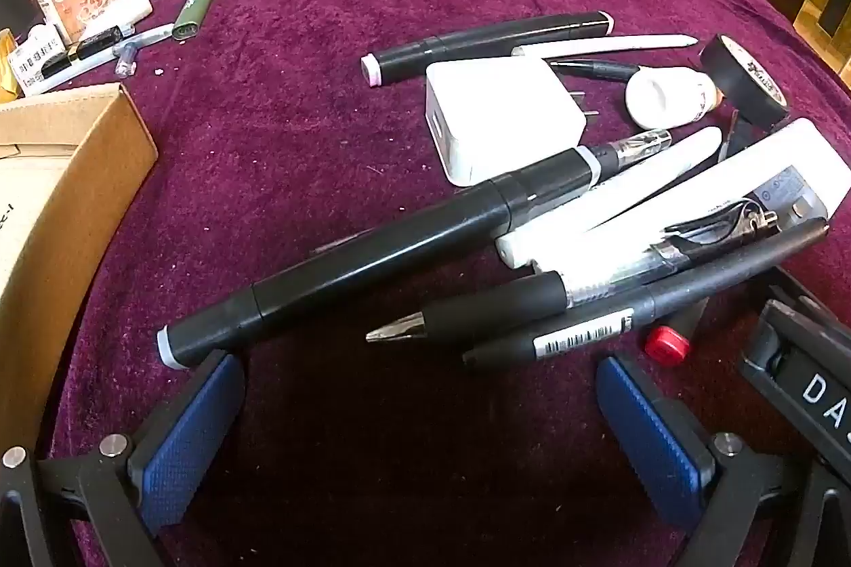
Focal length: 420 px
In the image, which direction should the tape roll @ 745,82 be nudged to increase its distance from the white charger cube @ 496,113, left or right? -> right
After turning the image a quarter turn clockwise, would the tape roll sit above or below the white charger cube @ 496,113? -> below
